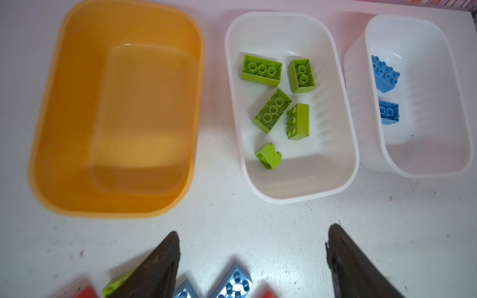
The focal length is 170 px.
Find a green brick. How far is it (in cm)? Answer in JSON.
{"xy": [300, 76], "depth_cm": 28.2}
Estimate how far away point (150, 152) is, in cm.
24.7
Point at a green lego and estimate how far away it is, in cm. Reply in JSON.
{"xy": [262, 70], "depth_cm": 27.8}
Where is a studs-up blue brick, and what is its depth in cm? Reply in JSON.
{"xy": [386, 77], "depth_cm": 30.2}
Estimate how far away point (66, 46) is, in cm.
19.5
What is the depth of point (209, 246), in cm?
24.3
